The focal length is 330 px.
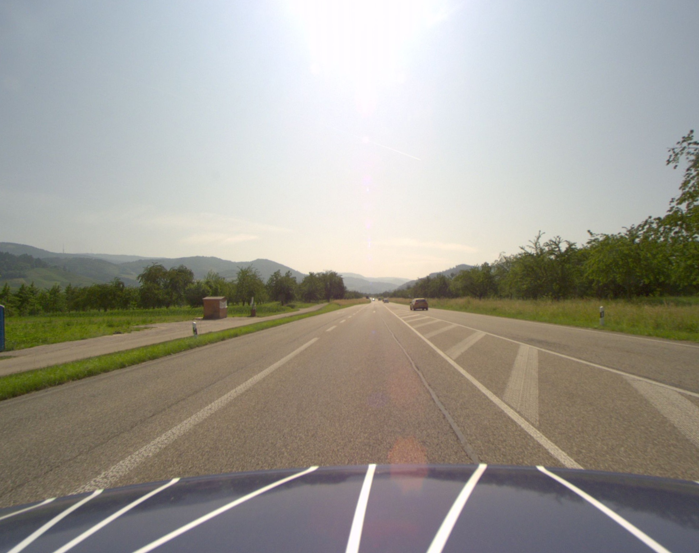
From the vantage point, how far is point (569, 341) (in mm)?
10378

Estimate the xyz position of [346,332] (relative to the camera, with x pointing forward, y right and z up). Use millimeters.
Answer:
(16024, -48, -2777)

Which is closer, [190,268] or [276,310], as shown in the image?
[276,310]

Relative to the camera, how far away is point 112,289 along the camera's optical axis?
6970cm

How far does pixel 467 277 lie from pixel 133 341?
50801mm

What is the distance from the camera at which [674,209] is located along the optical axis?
14.0 meters

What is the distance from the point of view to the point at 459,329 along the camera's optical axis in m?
15.5

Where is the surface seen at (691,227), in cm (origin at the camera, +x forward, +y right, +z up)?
(1716, 1917, 275)

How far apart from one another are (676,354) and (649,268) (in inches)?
762

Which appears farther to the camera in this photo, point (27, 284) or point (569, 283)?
point (27, 284)

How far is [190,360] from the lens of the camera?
394 inches

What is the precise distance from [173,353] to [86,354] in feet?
23.1

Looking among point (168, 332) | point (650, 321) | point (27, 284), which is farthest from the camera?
point (27, 284)

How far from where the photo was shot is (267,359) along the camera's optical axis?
9540 millimetres

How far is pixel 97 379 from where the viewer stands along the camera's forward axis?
7.84m

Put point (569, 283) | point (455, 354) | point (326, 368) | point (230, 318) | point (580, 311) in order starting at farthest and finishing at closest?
point (230, 318) → point (569, 283) → point (580, 311) → point (455, 354) → point (326, 368)

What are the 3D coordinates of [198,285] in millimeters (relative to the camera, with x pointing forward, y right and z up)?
(72822, -32004, -2243)

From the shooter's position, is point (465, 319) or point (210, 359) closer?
point (210, 359)

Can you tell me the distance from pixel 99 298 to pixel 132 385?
76.7m

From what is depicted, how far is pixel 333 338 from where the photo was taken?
44.7 feet

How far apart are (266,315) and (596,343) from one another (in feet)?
124

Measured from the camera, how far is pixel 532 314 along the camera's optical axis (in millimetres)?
22173

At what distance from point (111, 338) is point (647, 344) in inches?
1016
